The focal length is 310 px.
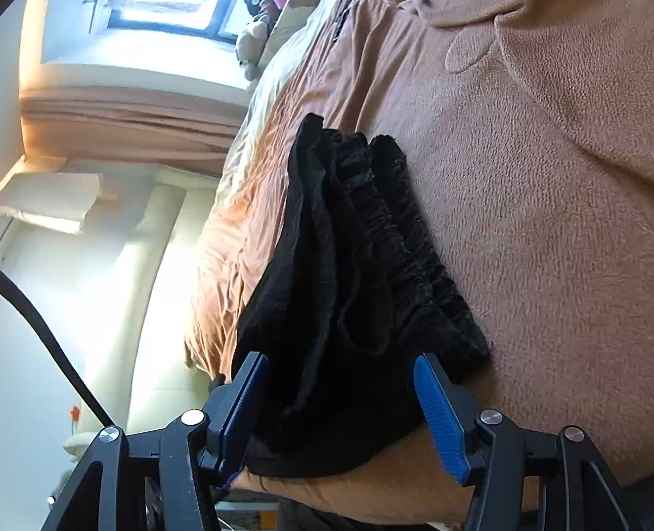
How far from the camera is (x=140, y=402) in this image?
1.092m

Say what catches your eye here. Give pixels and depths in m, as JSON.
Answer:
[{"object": "fuzzy peach fleece blanket", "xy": [592, 204], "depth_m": 0.090}]

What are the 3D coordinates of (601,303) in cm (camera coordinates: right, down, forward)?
(9.9, 1.2, 7.9)

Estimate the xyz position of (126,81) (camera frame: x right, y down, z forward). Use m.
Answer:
(-1.261, -1.162, 1.378)

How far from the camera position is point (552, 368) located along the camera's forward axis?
9.0 centimetres

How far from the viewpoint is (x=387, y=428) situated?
14.5 centimetres

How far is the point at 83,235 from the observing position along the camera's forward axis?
1429mm

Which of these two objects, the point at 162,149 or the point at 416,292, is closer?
the point at 416,292

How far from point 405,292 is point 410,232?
0.154 feet

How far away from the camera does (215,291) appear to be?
96.3 centimetres

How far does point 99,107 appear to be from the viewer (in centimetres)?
139.1

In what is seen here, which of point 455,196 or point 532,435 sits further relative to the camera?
point 455,196

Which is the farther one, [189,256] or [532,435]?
[189,256]

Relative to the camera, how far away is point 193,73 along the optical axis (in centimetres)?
155.2

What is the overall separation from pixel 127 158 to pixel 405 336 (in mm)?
2317

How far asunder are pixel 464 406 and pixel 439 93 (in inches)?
9.08

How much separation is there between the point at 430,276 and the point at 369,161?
119mm

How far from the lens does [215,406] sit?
0.268 ft
